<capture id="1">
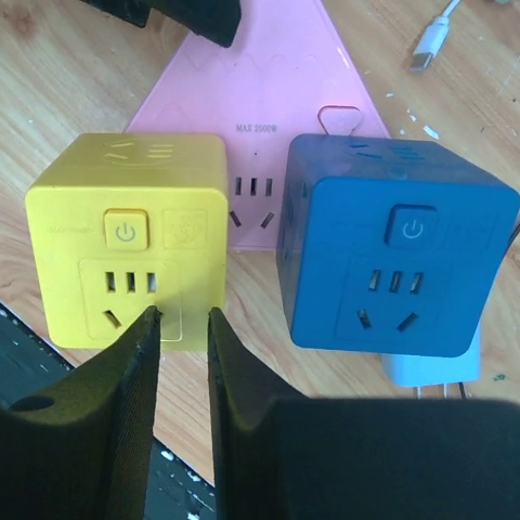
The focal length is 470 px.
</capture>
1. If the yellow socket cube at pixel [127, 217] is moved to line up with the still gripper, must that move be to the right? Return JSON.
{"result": true}
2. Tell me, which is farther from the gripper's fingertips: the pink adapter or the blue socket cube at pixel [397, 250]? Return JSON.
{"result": "pink adapter"}
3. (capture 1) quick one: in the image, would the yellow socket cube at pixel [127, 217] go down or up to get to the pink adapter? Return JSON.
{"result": "up"}
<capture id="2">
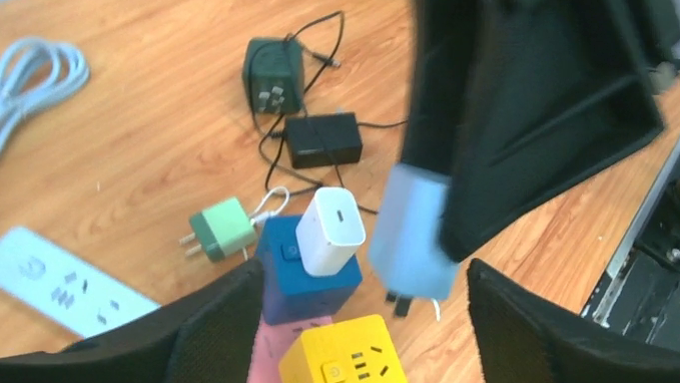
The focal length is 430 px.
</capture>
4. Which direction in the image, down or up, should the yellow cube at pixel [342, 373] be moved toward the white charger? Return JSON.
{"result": "up"}
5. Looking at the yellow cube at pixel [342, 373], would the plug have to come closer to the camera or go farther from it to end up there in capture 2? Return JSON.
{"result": "closer"}
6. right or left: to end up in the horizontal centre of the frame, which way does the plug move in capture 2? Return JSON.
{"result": "right"}
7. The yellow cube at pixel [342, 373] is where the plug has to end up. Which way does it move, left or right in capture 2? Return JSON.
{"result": "right"}
